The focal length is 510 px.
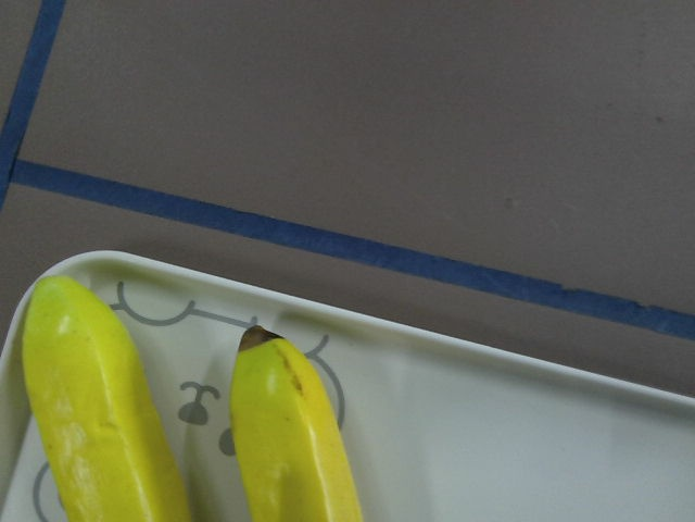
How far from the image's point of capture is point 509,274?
20.2cm

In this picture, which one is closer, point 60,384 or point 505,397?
point 60,384

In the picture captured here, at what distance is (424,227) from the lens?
0.669ft

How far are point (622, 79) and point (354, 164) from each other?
0.385ft

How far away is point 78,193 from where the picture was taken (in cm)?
20.6

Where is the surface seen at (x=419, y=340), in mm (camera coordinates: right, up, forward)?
(28, -30, 195)

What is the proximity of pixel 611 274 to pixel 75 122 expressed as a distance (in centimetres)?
22.7

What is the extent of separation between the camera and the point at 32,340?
170 mm

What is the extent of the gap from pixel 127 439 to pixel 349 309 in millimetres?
90

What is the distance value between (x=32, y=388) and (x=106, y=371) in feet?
0.083

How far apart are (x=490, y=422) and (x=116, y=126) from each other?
19.1cm

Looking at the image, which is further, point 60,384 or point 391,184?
point 391,184

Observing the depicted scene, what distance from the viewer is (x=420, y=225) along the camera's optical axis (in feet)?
0.670

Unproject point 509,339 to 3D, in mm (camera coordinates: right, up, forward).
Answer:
(64, -30, 200)

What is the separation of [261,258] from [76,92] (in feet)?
0.342

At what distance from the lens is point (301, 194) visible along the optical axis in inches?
8.09

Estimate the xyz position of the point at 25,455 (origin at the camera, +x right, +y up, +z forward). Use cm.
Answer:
(-12.5, -7.4, 19.4)

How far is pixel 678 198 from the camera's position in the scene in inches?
8.08

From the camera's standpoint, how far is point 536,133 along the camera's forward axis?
208mm

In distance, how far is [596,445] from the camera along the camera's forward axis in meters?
0.194

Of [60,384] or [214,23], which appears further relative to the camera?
[214,23]
